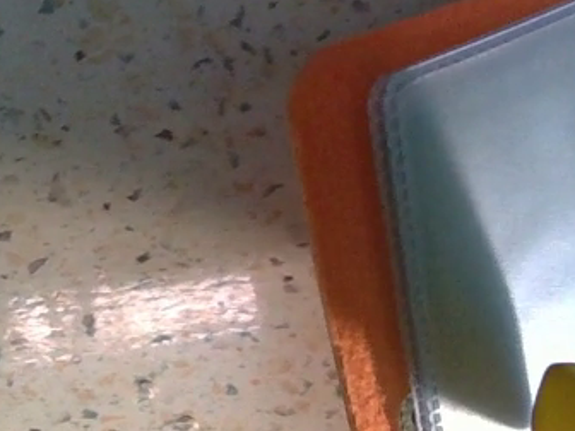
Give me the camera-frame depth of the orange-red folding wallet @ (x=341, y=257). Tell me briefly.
Around 8.9 cm.
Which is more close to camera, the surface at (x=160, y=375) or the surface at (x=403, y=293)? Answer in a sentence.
It looks like the surface at (x=403, y=293) is nearer.
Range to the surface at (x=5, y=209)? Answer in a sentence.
The depth is 10.2 cm.
